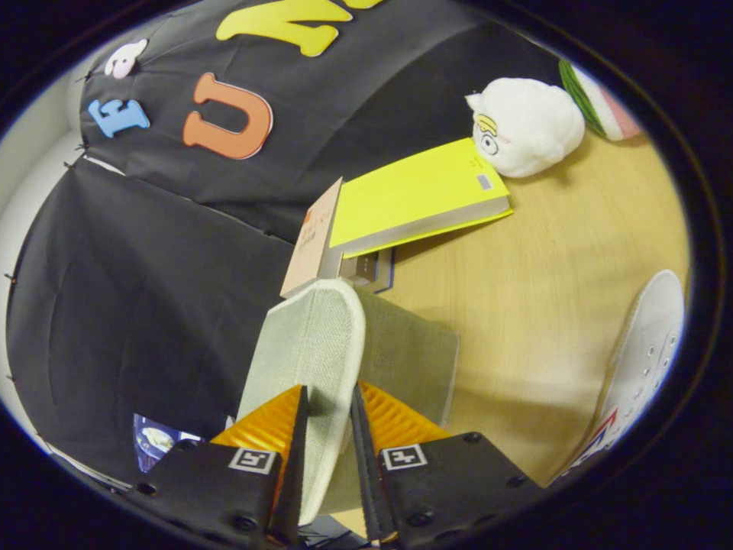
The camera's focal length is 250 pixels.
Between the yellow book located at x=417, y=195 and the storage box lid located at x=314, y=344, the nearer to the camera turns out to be the storage box lid.
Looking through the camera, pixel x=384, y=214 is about 35 centimeters away.
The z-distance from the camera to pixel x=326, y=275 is 38 centimeters.
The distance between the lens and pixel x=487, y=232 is 30 centimeters.
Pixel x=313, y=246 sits 45 centimeters from the camera.
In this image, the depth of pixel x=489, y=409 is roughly 19 centimeters.
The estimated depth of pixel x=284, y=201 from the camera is 74 centimeters.
